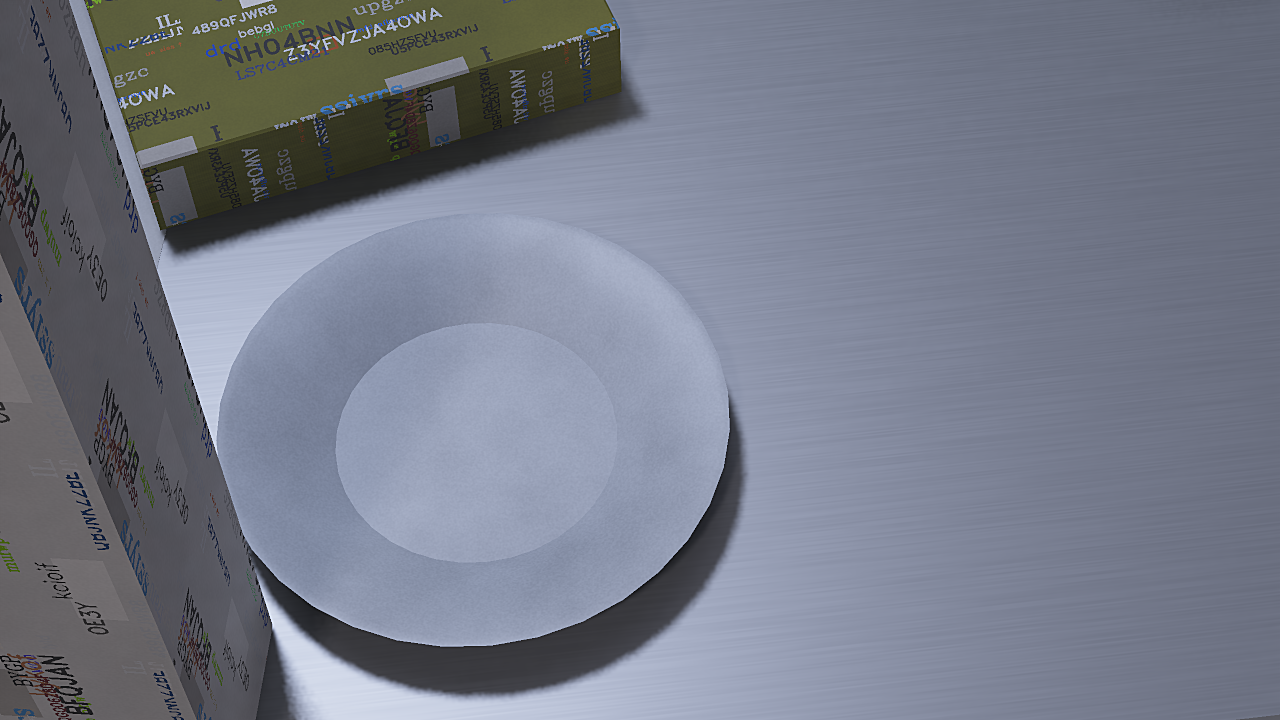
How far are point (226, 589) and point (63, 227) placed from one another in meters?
0.167

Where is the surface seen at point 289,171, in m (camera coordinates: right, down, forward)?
(-0.110, -0.059, 0.689)

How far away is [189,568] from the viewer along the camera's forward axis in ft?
1.689

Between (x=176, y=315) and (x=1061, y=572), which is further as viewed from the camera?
(x=176, y=315)

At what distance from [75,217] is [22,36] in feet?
0.149

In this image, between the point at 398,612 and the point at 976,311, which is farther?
the point at 976,311

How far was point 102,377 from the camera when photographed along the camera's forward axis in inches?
17.22

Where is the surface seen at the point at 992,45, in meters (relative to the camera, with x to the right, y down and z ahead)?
(0.117, -0.104, 0.729)

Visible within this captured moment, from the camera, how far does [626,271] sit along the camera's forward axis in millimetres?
660

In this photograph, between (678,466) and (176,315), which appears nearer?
(678,466)

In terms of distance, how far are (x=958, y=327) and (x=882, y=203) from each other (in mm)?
52

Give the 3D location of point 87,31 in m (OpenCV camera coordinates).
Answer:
(-0.185, -0.110, 0.737)

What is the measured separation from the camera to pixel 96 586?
475mm

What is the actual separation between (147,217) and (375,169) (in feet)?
0.239

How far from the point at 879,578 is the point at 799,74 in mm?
187

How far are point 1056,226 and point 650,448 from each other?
154 mm

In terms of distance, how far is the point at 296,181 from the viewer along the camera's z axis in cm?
69.4

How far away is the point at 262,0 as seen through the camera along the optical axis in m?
0.700

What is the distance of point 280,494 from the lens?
0.621 metres

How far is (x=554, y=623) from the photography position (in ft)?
1.946

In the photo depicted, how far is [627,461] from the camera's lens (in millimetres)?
633
